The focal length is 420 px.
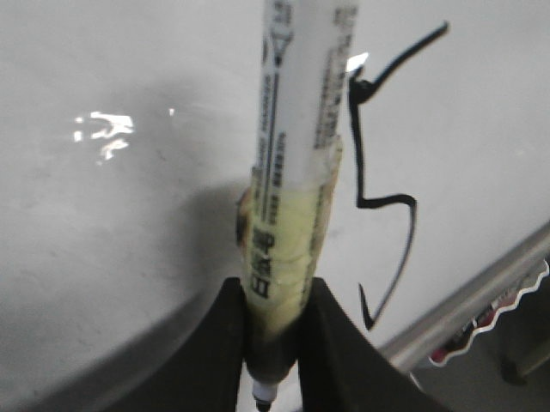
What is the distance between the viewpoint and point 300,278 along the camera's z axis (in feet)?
0.29

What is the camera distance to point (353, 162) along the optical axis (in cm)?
15.5

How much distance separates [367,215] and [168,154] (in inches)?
3.31

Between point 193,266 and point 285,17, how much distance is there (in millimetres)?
87

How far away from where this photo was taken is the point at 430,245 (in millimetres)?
197

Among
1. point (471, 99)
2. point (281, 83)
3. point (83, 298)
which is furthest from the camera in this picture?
point (471, 99)

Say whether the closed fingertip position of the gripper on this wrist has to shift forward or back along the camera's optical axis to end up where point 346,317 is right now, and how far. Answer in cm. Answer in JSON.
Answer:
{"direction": "back", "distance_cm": 2.4}

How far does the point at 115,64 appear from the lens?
0.348 ft

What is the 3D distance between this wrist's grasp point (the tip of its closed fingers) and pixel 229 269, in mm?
26

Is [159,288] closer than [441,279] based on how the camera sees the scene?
Yes

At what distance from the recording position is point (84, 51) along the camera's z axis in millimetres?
102

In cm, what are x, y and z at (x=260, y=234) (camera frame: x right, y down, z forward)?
(-0.3, 0.9, 8.2)

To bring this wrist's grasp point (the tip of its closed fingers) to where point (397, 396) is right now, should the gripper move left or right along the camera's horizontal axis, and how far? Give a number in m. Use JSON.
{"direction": "right", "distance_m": 0.019}

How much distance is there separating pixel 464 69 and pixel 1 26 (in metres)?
0.17

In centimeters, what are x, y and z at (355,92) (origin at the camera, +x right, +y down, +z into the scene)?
(2.8, -3.4, 14.8)

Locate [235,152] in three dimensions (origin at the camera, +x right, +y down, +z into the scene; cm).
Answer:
(-1.2, -1.1, 12.9)

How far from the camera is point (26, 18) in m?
0.09

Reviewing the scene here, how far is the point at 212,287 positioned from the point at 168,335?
0.02 metres

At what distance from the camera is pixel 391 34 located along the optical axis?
0.497 feet

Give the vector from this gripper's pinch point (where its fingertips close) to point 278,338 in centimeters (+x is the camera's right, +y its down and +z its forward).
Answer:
(0.1, 0.0, -2.2)

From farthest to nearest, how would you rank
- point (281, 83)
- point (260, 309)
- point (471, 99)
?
1. point (471, 99)
2. point (260, 309)
3. point (281, 83)

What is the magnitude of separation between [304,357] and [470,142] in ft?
0.46

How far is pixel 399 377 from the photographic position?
0.235ft

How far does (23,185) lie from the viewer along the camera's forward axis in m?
0.10

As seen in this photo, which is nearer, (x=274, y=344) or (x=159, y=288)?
(x=274, y=344)

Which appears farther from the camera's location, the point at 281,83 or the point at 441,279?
the point at 441,279
